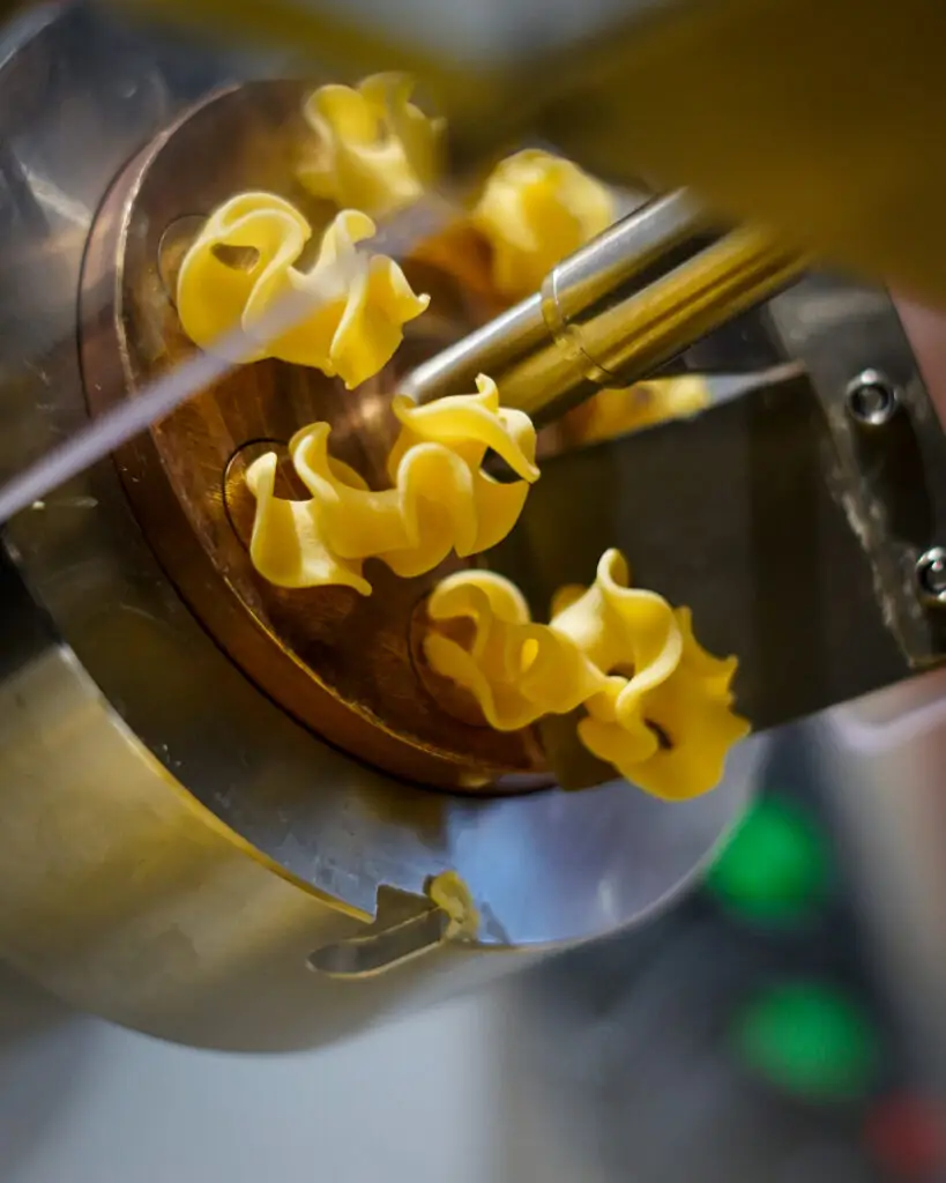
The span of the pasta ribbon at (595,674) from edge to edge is 2.3 cm.
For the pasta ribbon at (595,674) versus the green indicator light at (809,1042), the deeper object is the green indicator light.
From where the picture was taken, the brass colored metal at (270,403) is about 23.6 cm away.
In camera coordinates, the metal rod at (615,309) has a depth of 21.2 cm.
